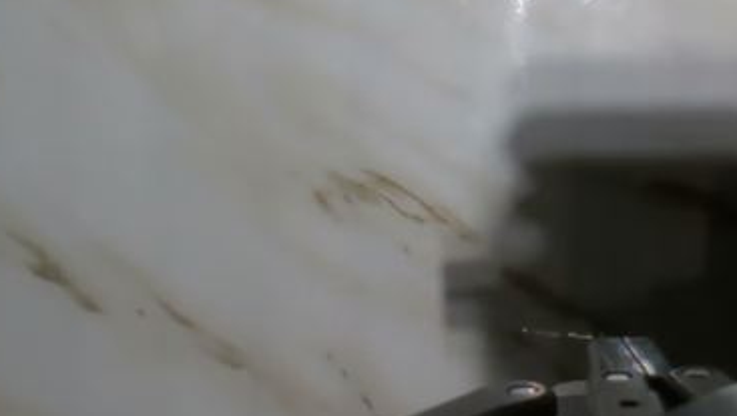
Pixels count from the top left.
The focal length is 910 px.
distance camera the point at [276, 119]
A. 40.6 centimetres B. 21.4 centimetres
A.

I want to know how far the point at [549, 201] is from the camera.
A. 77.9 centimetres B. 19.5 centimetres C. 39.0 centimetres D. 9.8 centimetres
C.

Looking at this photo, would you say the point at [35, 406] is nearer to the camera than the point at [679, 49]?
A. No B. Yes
A.

